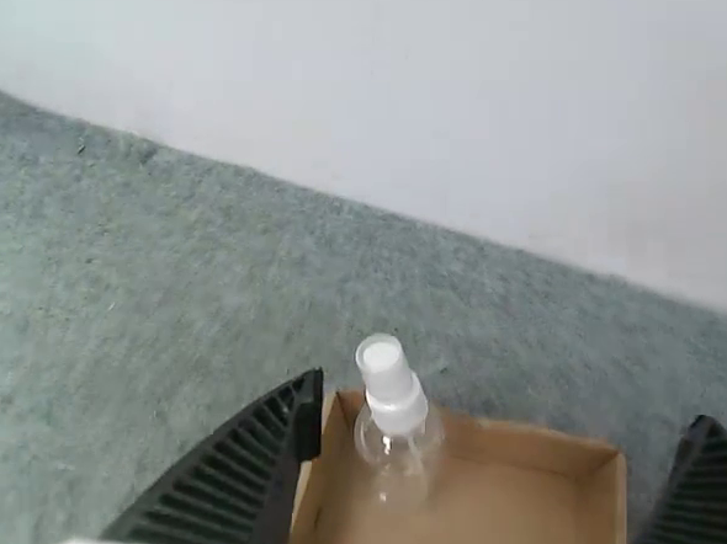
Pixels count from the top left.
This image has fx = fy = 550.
**I want to know how far pixel 532,314 is from the camera. Round it. Reply in plain English.**
It's about 18 inches away.

**I want to know how far pixel 97,235 is from the camera. Round it. Reply in plain English.**
It's about 21 inches away.

**I want to know how far pixel 247,230 is from the camera. Round it. Reply in plain English.**
It's about 21 inches away.

**I want to know how far pixel 351,325 is from the camera. Round it. Reply in plain English.**
It's about 18 inches away.

**I want to know how far pixel 101,243 is from the camera. Round it. Reply in plain English.**
It's about 21 inches away.

**I want to know how far pixel 75,305 is from the camera. Round it. Reply in plain English.**
It's about 19 inches away.

